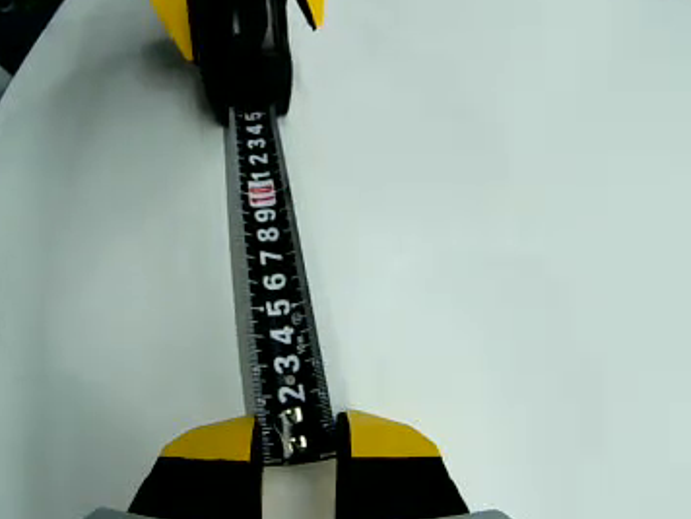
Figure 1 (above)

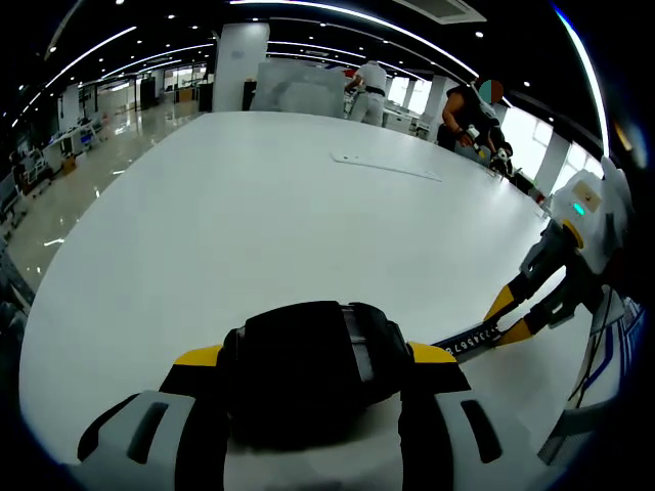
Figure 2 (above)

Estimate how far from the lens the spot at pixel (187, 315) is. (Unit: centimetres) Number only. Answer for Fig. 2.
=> 14.4
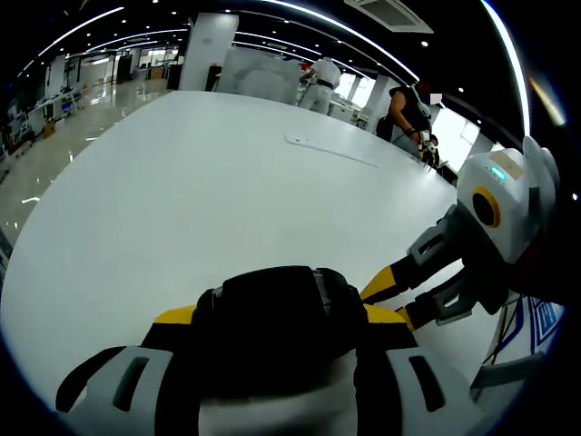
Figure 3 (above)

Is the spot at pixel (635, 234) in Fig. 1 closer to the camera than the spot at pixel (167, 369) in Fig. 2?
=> No
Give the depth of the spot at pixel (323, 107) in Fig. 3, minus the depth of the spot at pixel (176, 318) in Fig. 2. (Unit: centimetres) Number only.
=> 236.2
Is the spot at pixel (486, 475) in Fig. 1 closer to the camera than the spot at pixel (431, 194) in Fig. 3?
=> Yes
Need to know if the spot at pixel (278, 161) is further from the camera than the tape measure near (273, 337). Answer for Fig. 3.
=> Yes
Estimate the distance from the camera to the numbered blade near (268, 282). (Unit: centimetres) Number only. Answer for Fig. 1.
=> 14.4
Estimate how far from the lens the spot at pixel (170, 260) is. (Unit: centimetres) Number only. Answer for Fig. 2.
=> 17.7
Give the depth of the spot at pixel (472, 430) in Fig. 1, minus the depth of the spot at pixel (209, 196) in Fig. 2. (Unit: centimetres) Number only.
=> -12.9
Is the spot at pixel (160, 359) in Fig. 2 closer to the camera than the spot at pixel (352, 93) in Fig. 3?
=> Yes
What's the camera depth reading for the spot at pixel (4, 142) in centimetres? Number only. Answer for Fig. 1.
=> 18.2
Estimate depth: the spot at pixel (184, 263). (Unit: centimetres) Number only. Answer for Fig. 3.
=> 15.1
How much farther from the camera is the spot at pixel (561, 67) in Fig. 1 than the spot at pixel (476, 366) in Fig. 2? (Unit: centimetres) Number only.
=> 10.0
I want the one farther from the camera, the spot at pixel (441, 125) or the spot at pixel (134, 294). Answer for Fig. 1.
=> spot at pixel (441, 125)
